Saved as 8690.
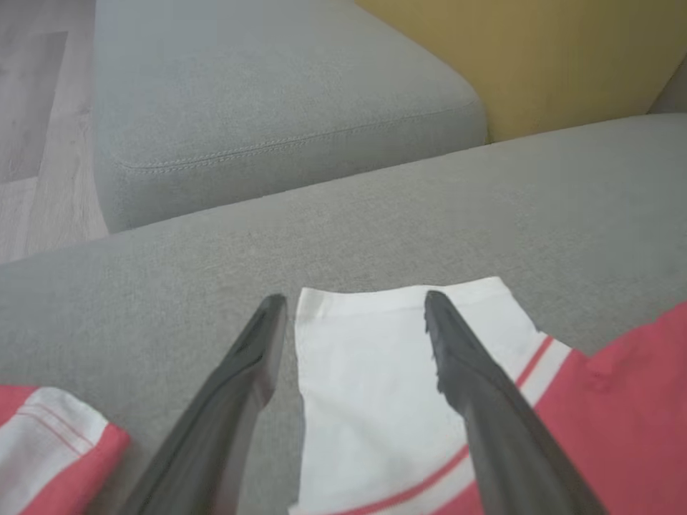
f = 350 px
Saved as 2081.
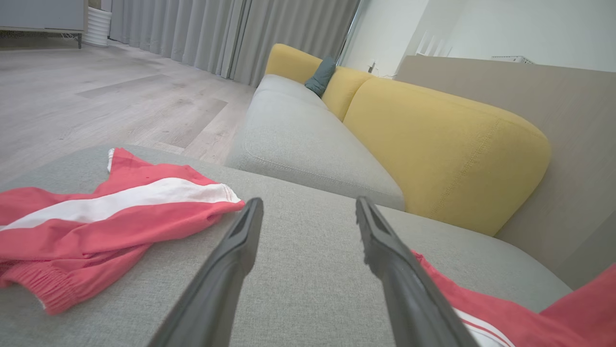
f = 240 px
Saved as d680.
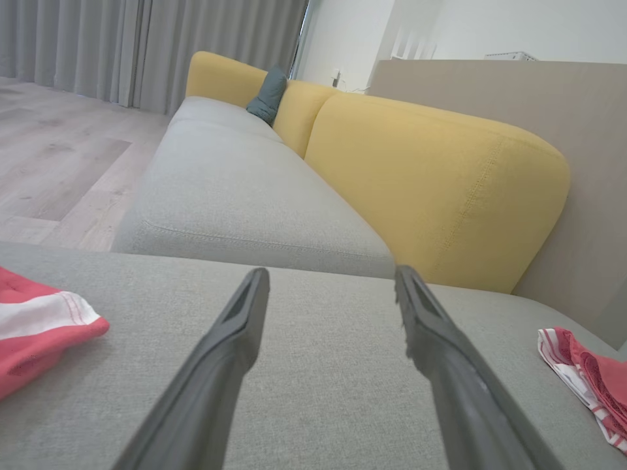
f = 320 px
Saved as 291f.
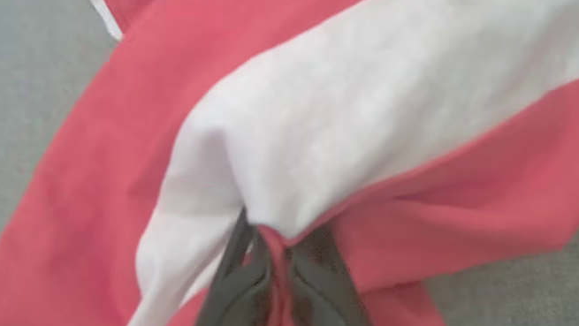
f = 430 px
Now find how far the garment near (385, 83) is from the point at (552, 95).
Looks like 4.9 centimeters.
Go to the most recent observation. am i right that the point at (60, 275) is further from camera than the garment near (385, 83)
yep
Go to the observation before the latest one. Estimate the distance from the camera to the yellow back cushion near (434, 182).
About 71.5 centimeters.
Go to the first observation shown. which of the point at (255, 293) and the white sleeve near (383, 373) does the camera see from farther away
The point at (255, 293) sits farther back.
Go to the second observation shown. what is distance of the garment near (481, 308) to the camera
About 28.3 centimeters.
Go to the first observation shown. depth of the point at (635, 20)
That's 43.7 centimeters.
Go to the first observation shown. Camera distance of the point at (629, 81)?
51.7 centimeters or so.
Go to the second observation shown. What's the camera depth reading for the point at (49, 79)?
I'd say 133.3 centimeters.
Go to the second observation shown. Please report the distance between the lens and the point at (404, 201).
Around 78.5 centimeters.
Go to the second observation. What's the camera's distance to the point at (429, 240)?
43.5 centimeters, roughly.
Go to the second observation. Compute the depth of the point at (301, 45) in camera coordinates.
It's roughly 333.4 centimeters from the lens.
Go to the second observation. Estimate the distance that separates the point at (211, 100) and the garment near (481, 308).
About 230.6 centimeters.
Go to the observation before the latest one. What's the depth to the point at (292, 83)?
I'd estimate 221.0 centimeters.
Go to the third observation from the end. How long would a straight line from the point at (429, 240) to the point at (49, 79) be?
Around 214.5 centimeters.
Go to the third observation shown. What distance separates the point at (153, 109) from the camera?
Its depth is about 326.8 centimeters.
